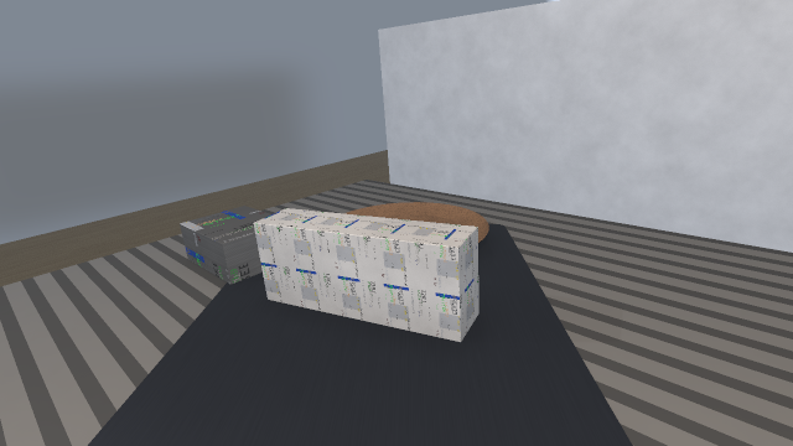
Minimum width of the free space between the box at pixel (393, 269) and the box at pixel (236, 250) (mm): 60 mm
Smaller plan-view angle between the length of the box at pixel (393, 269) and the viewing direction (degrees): 61°
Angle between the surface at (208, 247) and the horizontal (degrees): 90°
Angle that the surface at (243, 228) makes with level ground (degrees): 0°
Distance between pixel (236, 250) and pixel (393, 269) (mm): 251 mm
